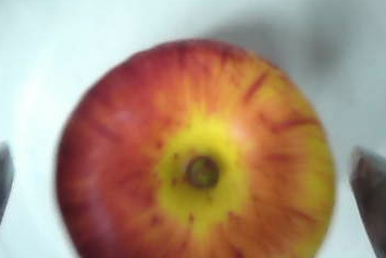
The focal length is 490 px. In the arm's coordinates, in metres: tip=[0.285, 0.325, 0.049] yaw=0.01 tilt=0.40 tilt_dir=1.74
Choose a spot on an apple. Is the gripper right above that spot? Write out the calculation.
Apple: pixel (197, 175)
Spot straight below the gripper: (184, 160)
Offset right in the image ≈ 0.004 m
Offset up in the image ≈ 0.002 m
Image right, in the arm's axes = (cos(yaw), sin(yaw)) = (cos(0.01), sin(0.01)) = (1.000, 0.010)
Image up, in the arm's axes = (-sin(yaw), cos(yaw)) = (-0.010, 1.000)
Move = offset right × image right + offset up × image up = 0.004 × (1.000, 0.010) + 0.002 × (-0.010, 1.000) = (0.004, 0.002) m
Goal = tip + move = (0.285, 0.325) + (0.004, 0.002) = (0.289, 0.327) m
Distance to move = √(0.004² + 0.002²) = 0.004 m
Lined up (within 0.02 m)? 0.004 < 0.02, so yes
